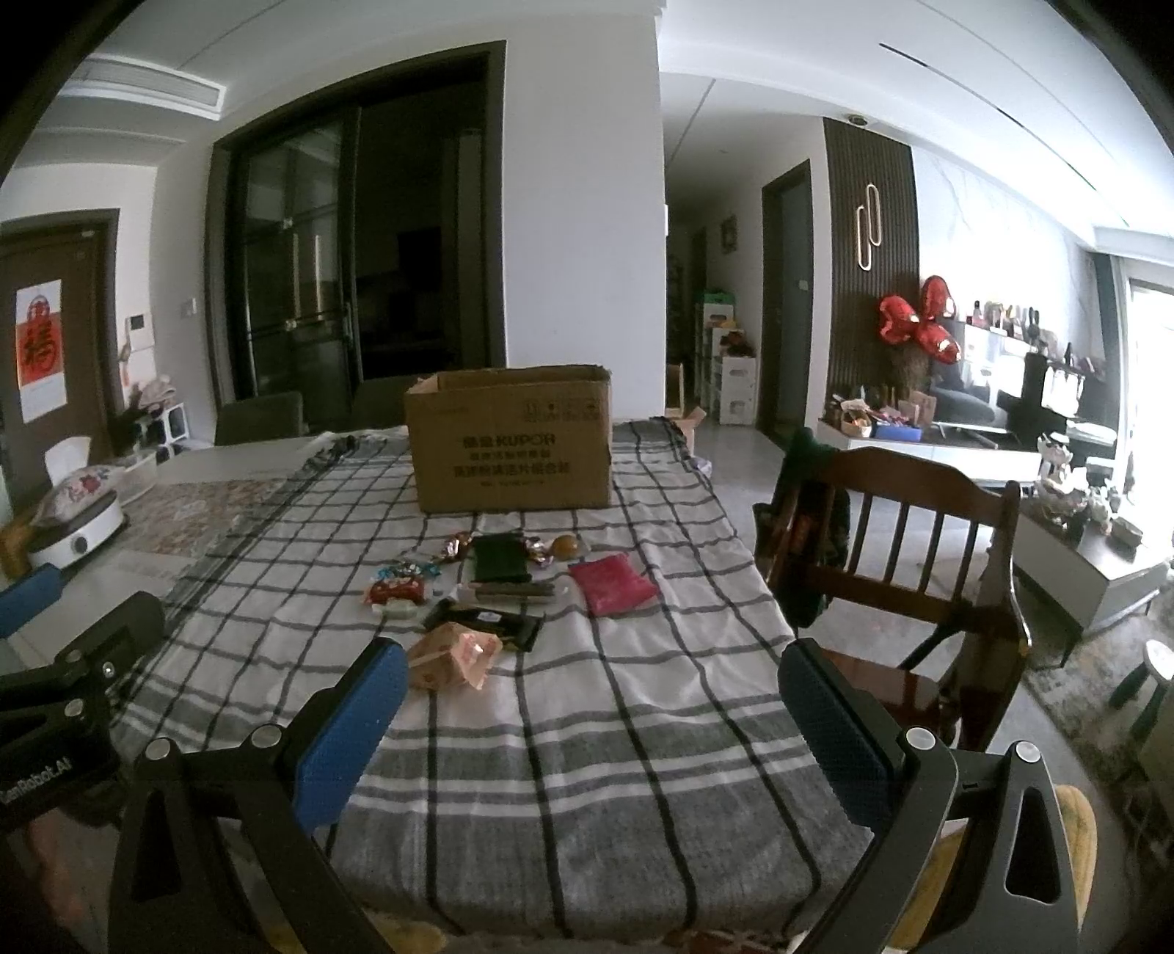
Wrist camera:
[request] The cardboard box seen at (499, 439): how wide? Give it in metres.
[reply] 0.224 metres.
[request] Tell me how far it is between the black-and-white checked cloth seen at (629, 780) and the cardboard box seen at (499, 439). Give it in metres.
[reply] 0.367 metres.
